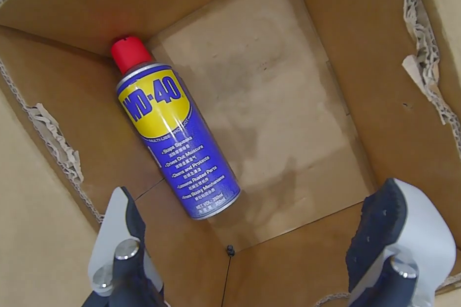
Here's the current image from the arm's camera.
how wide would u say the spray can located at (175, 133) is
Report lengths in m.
Looks like 0.062 m.
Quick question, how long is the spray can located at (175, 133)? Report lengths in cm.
Approximately 19.4 cm.
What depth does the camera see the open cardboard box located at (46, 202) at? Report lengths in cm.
14.5 cm, roughly.
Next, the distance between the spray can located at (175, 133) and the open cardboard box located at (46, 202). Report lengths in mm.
Estimated: 114 mm.
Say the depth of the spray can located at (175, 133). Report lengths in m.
Depth: 0.224 m.
